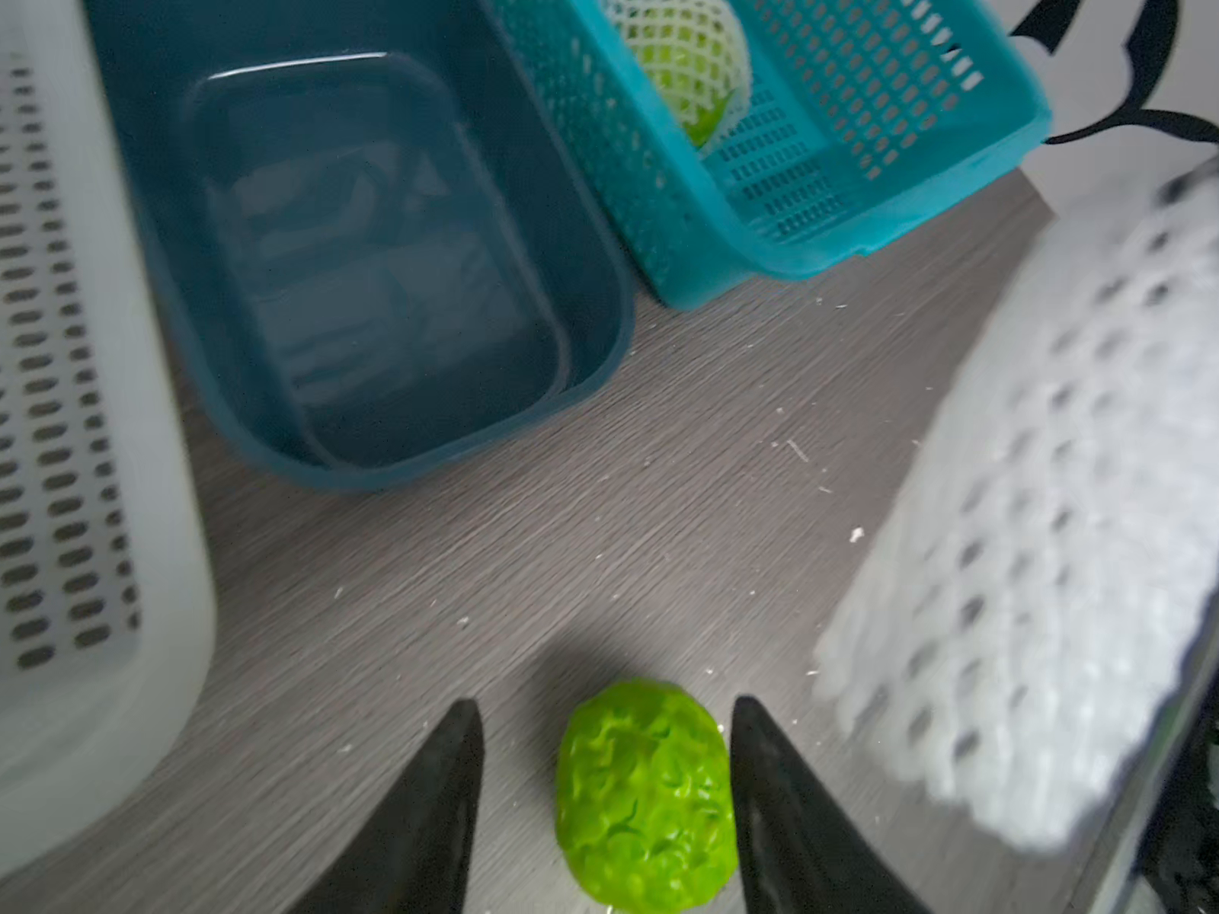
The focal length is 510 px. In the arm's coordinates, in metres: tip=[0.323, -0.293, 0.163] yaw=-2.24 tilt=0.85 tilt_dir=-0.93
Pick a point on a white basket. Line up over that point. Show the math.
White basket: pixel (31, 579)
Where the gripper would land: (503, 676)
Gap right in the picture ≈ -0.173 m
Gap up in the picture ≈ 0.034 m
Picture right, in the arm's axes = (cos(yaw), sin(yaw)) = (cos(-2.24), sin(-2.24)) = (-0.620, -0.784)
Picture up, in the arm's axes = (-sin(yaw), cos(yaw)) = (0.784, -0.620)
Move = gap right * picture right + gap up * picture up = -0.173 * (-0.620, -0.784) + 0.034 * (0.784, -0.620) = (0.134, 0.115) m
Goal = tip + move = (0.323, -0.293) + (0.134, 0.115) = (0.457, -0.178) m
Distance to move = sqrt(0.134^2 + 0.115^2) = 0.177 m
Lined up to begin with (within 0.02 m)? 0.177 >= 0.02, so no
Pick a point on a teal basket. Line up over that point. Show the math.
Teal basket: pixel (900, 109)
Where the gripper would land: (503, 676)
Gap right in the picture ≈ 0.238 m
Gap up in the picture ≈ 0.325 m
Picture right, in the arm's axes = (cos(yaw), sin(yaw)) = (cos(-2.24), sin(-2.24)) = (-0.620, -0.784)
Picture up, in the arm's axes = (-sin(yaw), cos(yaw)) = (0.784, -0.620)
Move = gap right * picture right + gap up * picture up = 0.238 * (-0.620, -0.784) + 0.325 * (0.784, -0.620) = (0.107, -0.388) m
Goal = tip + move = (0.323, -0.293) + (0.107, -0.388) = (0.430, -0.681) m
Distance to move = sqrt(0.107^2 + (-0.388)^2) = 0.402 m
Lined up to begin with (within 0.02 m)? 0.402 >= 0.02, so no
